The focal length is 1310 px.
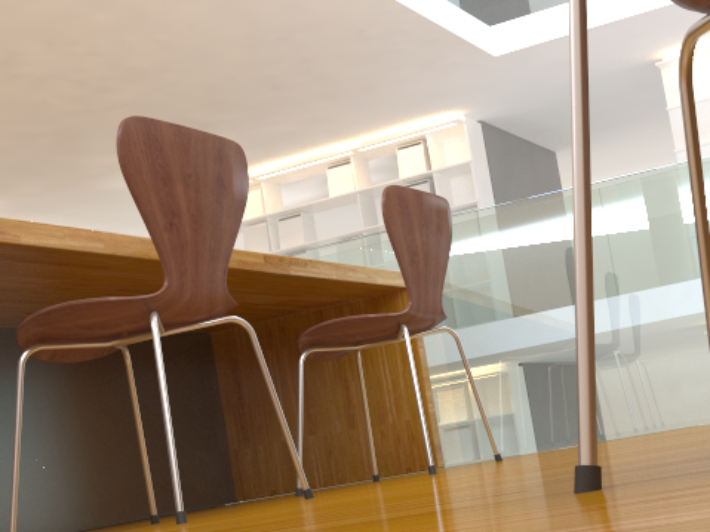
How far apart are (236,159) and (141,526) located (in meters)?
0.73

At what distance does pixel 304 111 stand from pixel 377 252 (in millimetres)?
5978

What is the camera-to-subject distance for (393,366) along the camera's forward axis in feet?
13.2

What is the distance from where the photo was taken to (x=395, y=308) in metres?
4.02

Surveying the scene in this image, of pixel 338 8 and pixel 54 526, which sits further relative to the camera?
pixel 338 8

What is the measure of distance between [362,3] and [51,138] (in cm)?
294

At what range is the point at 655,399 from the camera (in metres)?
3.79

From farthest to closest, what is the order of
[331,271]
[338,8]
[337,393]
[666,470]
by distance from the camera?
[338,8]
[337,393]
[331,271]
[666,470]

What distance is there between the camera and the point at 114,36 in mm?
8344

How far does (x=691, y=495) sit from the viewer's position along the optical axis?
58cm

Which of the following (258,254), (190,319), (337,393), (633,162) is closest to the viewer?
(190,319)

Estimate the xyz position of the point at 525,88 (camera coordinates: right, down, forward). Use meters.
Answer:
(1.33, -1.38, 10.30)

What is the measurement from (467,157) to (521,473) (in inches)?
377

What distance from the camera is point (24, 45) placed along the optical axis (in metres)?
8.33

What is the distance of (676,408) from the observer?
376 cm

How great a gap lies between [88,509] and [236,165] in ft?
4.83

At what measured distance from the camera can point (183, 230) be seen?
7.71 ft

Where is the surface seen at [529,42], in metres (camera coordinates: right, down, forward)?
(1.22, -1.56, 9.24)

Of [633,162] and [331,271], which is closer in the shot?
[331,271]

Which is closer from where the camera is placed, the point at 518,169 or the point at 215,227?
the point at 215,227

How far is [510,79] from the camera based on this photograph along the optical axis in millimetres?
9989

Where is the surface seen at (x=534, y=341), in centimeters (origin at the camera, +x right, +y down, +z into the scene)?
(54, 23, 395)

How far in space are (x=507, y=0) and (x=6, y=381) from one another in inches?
263
